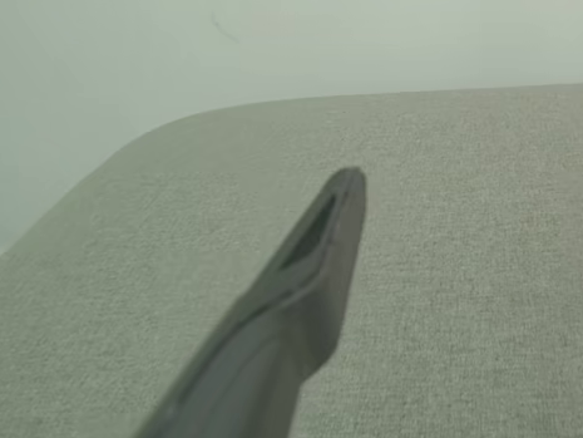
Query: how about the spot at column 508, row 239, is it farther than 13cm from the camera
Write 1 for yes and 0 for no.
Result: 1
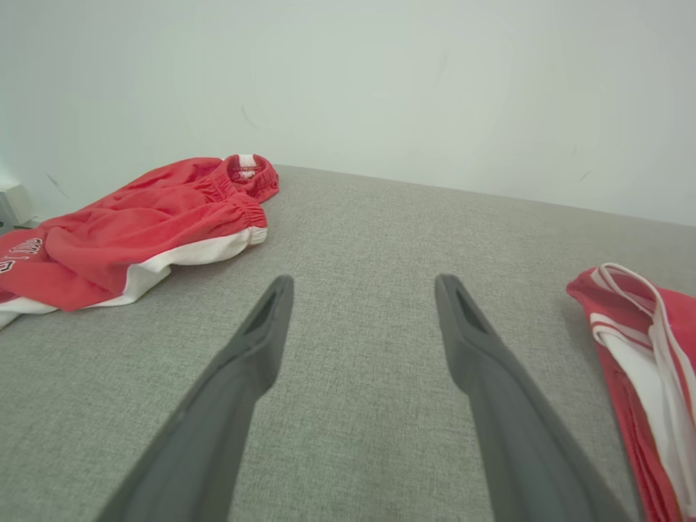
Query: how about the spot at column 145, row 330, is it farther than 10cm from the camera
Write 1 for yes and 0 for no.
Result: 1
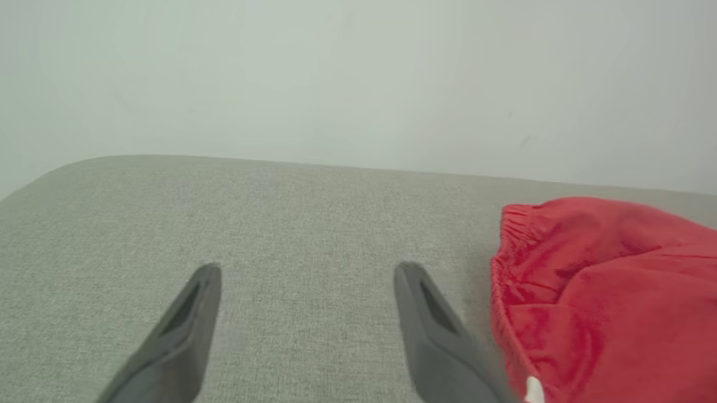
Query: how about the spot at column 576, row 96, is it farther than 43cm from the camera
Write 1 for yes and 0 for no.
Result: 1
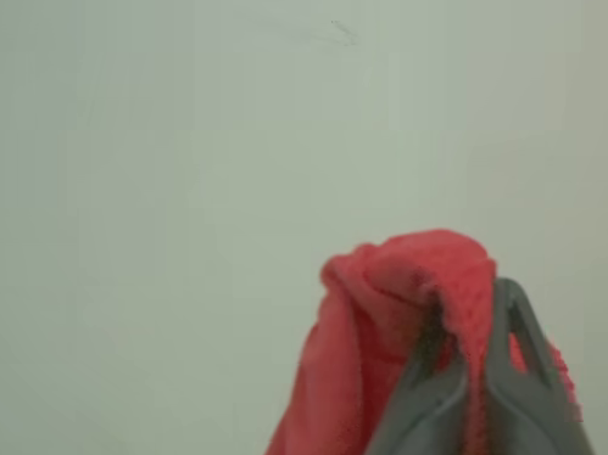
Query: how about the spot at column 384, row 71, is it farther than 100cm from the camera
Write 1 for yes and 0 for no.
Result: 0
